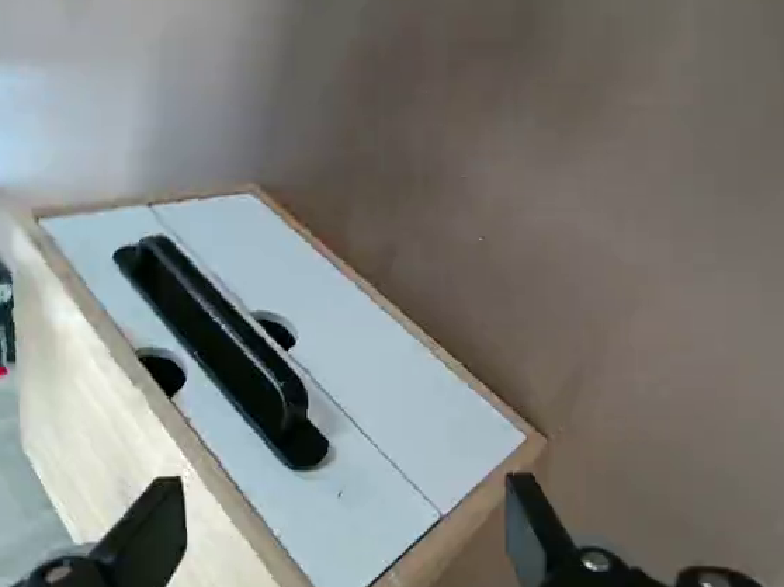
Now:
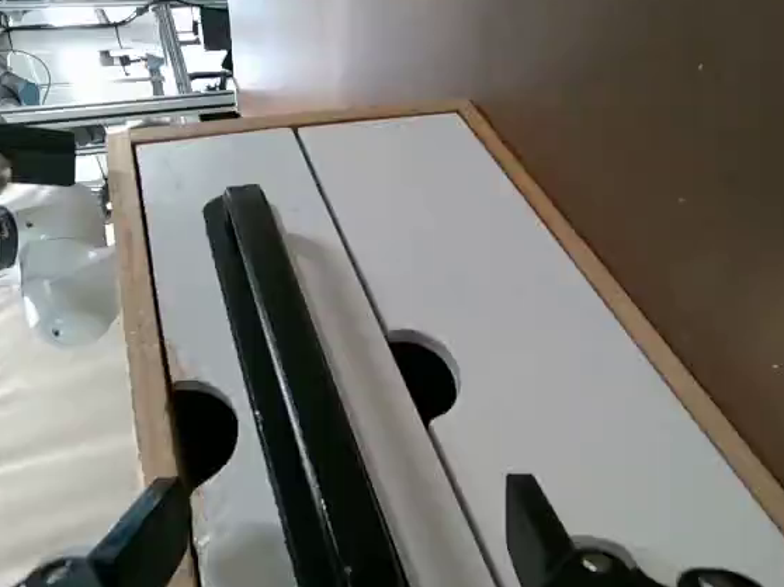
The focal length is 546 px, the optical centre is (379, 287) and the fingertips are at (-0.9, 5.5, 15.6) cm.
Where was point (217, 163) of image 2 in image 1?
[104, 228]
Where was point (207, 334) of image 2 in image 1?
[145, 324]
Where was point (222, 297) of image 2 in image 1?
[147, 303]
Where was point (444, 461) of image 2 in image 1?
[301, 365]
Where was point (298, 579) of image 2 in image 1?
[249, 419]
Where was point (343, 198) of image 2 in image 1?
[198, 246]
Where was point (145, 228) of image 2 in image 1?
[73, 269]
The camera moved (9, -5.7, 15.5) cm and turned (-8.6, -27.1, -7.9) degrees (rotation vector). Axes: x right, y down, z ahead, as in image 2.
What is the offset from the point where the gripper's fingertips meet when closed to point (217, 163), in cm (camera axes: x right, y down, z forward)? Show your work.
In image 1: (104, 228)
Lens distortion: small
With the camera's turn undone = (104, 228) rotated by (8.6, 27.1, 7.9) degrees = (394, 135)
Shift in x = 394 - 217 = 177 px
Pixels from centre = 394 - 379 = 15 px
Depth = (focal length * move right - pixels from centre * move ahead) / shift = (546 * 9 - 15 * 15.5) / 177 = (4914 - 232.5) / 177 = 4681.5 / 177 = 26.4 cm
Right of the camera = (x - centre x) * depth / focal length = (217 - 379) * 26.4 / 546 = -7.8 cm
Down from the camera = (y - centre y) * depth / focal length = (163 - 287) * 26.4 / 546 = -6.0 cm
From the fingertips = (right, down, depth) - fingertips = (-7.8, -6.0, 26.4) - (-0.9, 5.5, 15.6) = (-6.9, -11.5, 10.8) cm
Would closing now pinch that exact spot? no
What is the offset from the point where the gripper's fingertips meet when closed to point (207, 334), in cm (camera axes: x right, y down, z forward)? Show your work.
In image 1: (145, 324)
Lens distortion: small
With the camera's turn undone = (145, 324) rotated by (8.6, 27.1, 7.9) degrees = (418, 228)
Shift in x = 418 - 207 = 211 px
Pixels from centre = 418 - 379 = 39 px
Depth = (focal length * move right - pixels from centre * move ahead) / shift = (546 * 9 - 39 * 15.5) / 211 = (4914 - 604.5) / 211 = 4309.5 / 211 = 20.4 cm
Right of the camera = (x - centre x) * depth / focal length = (207 - 379) * 20.4 / 546 = -6.4 cm
Down from the camera = (y - centre y) * depth / focal length = (334 - 287) * 20.4 / 546 = 1.8 cm
From the fingertips = (right, down, depth) - fingertips = (-6.4, 1.8, 20.4) - (-0.9, 5.5, 15.6) = (-5.5, -3.7, 4.8) cm
Would closing now pinch that exact spot? no
